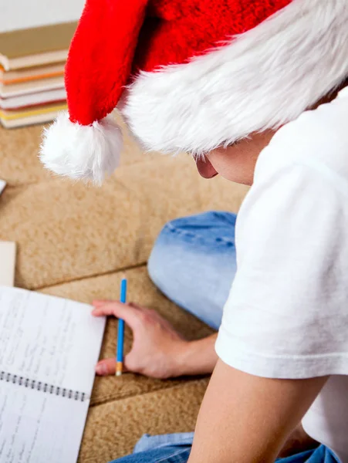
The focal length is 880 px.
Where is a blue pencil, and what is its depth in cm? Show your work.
Position in the image: (120, 332)
Opposite edges: (118, 375), (124, 278)
Size in pixels = √((124 − 118)² + (375 − 278)²) = 97 px
Real size ≈ 14.5 cm
Depth = focal length × real size ÷ size in pixels = 880 × 14.5 ÷ 97 = 131.5 cm
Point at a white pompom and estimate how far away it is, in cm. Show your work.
Position in the image: (82, 148)
Opposite edges: (41, 147), (121, 149)
Size in pixels = √((121 − 41)² + (149 − 147)²) = 80 px
Real size ≈ 9.1 cm
Depth = focal length × real size ÷ size in pixels = 880 × 9.1 ÷ 80 = 100.1 cm
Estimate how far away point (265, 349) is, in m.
0.916
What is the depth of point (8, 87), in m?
1.677
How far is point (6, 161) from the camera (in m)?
1.646
